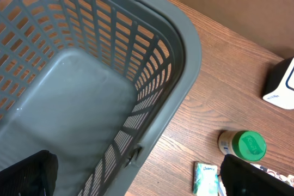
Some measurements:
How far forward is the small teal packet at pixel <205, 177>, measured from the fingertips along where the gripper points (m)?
Around 0.22 metres.

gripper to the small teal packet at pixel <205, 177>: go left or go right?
Right.

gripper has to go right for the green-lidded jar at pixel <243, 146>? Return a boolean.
True

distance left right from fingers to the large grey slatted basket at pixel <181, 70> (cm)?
5 centimetres right.

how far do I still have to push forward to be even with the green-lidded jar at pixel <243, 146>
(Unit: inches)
Around 9 inches.

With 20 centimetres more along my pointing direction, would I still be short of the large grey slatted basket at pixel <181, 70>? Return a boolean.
False

